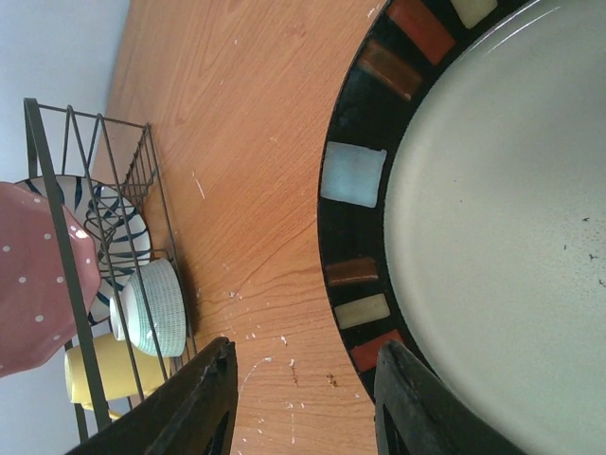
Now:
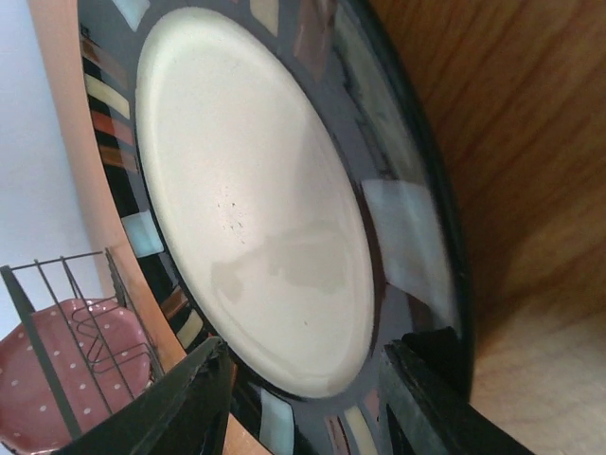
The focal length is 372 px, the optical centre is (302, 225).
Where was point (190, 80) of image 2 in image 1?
out of view
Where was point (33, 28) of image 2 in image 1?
out of view
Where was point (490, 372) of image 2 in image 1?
out of view
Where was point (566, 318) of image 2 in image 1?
out of view
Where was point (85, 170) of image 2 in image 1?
[167, 28]
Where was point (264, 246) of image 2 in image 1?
out of view
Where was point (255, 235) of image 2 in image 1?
out of view
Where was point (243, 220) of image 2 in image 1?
out of view
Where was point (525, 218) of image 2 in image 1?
out of view
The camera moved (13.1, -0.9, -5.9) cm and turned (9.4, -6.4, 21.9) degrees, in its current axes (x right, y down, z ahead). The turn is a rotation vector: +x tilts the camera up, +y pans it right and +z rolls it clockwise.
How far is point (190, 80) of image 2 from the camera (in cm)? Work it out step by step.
Match in image 1: out of view, so can't triangulate
Depth by eye ≈ 14.1 cm
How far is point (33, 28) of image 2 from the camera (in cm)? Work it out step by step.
Match in image 1: out of view, so can't triangulate
Depth by eye ≈ 43.1 cm
